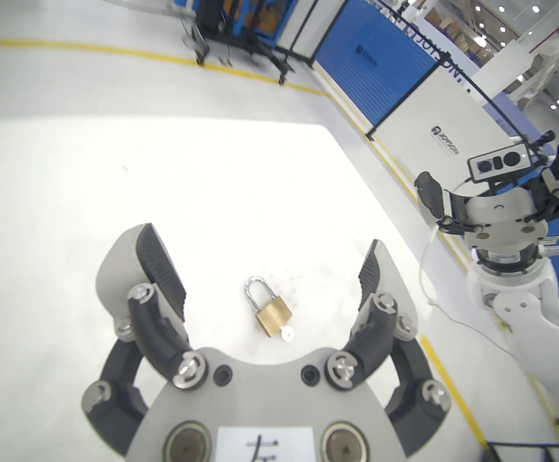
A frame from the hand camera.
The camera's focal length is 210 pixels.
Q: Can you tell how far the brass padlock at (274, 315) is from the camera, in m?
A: 0.282 metres
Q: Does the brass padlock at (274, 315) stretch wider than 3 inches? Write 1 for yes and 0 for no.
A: 0
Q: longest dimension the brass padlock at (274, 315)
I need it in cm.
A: 10.1 centimetres
